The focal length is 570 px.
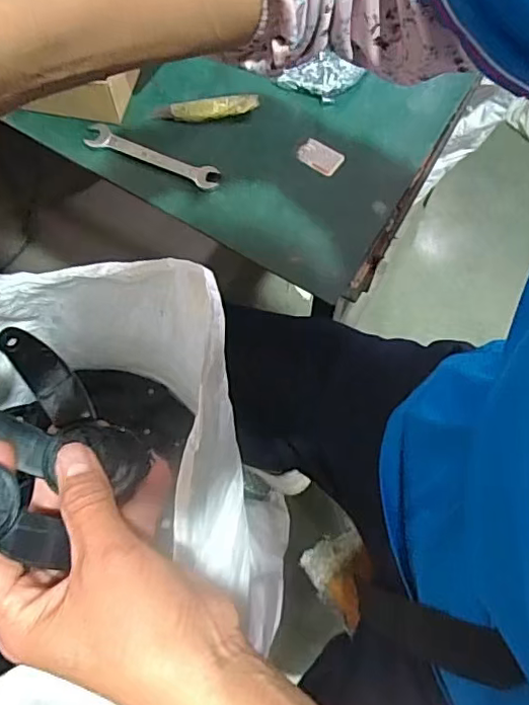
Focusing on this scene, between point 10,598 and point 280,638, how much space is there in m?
0.88

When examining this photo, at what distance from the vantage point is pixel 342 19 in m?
0.26

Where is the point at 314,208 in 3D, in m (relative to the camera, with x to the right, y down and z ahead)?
(0.045, -0.132, 0.509)

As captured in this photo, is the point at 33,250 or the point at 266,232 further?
the point at 33,250

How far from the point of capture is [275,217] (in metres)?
0.50

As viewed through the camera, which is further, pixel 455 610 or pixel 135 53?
pixel 455 610

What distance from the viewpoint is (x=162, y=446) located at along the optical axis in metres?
0.58

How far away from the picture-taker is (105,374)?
0.63 m

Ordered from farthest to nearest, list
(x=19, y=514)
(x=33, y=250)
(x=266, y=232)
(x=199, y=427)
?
(x=33, y=250)
(x=266, y=232)
(x=199, y=427)
(x=19, y=514)

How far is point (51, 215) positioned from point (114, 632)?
3.486ft

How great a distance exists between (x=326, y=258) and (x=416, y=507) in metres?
0.21

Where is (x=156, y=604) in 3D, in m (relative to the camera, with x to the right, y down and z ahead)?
(-0.041, 0.095, 0.228)

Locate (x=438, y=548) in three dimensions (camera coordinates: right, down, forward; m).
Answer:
(0.119, 0.132, 0.404)

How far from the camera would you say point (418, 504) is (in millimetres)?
425

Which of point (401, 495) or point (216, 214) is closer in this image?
point (401, 495)

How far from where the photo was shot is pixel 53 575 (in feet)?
0.84

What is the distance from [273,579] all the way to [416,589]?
47.7 centimetres

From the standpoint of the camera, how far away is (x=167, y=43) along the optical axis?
0.23m

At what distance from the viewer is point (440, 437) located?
419mm

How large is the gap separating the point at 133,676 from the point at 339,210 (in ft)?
1.30

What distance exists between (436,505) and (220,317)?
20.1cm

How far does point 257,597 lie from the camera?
776mm

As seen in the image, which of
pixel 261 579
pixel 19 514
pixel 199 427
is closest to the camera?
pixel 19 514
